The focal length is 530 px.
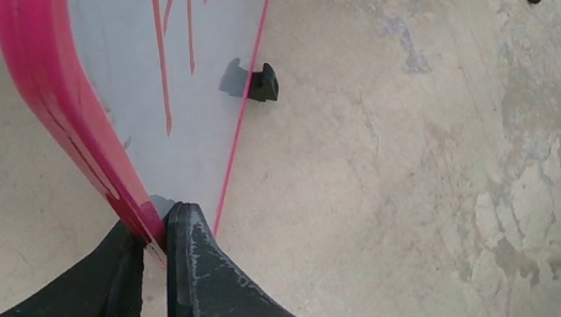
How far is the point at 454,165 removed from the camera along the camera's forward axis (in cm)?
45.6

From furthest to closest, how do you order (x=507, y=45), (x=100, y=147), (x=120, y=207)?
1. (x=507, y=45)
2. (x=120, y=207)
3. (x=100, y=147)

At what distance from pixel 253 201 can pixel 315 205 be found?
0.157ft

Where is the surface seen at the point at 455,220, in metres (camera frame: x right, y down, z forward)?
(0.133, 0.047, 0.440)

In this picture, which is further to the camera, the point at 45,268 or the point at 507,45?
the point at 507,45

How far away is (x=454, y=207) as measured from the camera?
44.4cm

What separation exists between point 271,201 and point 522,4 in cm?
35.8

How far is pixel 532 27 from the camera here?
553 millimetres

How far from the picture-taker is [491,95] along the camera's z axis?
499 mm

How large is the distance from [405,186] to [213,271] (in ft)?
1.14

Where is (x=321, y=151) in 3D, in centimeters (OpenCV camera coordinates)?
(2.8, -0.6, 39.6)

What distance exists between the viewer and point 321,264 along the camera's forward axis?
373 mm

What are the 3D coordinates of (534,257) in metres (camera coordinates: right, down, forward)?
(0.202, 0.079, 0.471)

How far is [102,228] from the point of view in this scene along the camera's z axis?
305mm

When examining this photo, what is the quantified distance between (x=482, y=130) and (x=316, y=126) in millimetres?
166

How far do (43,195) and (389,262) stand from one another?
0.24 metres

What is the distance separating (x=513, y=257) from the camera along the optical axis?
45.9cm

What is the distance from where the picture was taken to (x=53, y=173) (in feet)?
0.98

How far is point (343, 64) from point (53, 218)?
0.25 meters

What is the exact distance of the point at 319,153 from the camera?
396 millimetres

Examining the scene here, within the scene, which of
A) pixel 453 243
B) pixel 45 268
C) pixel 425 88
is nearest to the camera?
pixel 45 268

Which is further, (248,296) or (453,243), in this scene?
(453,243)
